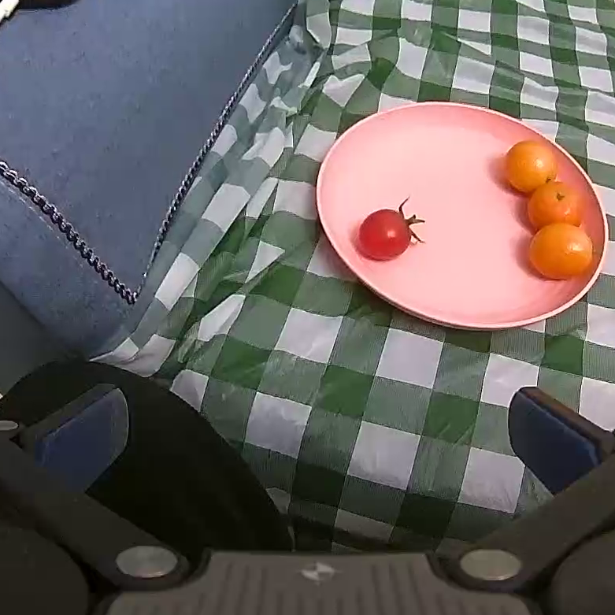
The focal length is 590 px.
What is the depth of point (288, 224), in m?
0.382
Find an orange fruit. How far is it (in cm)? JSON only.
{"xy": [562, 251], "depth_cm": 34.4}
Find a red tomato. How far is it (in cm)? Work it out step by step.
Pixel: (387, 233)
Edges: (360, 252), (407, 218)
Size in pixels = √((407 − 360)² + (252 − 218)²) = 58 px
Real size ≈ 3.6 cm
Distance from the camera = focal length × real size ÷ size in pixels = 590 × 3.6 ÷ 58 = 36.6 cm
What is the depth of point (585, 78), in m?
0.508
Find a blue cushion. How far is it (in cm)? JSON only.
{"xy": [98, 98], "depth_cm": 28.0}
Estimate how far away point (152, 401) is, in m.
0.307
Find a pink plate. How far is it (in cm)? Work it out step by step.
Pixel: (435, 158)
Edges: (320, 168), (603, 262)
Size in pixels = √((603 − 320)² + (262 − 168)²) = 298 px
Real size ≈ 19.7 cm
Distance from the camera = focal length × real size ÷ size in pixels = 590 × 19.7 ÷ 298 = 39.0 cm
